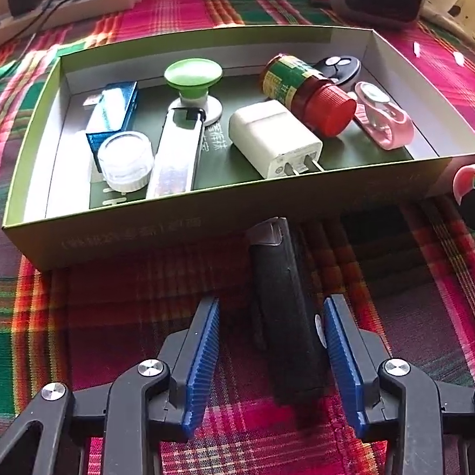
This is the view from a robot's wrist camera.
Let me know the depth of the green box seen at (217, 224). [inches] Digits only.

5.3

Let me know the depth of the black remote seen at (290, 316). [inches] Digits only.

4.3

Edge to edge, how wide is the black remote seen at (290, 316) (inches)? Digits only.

0.8

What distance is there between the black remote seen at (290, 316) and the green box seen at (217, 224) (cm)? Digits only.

4.9

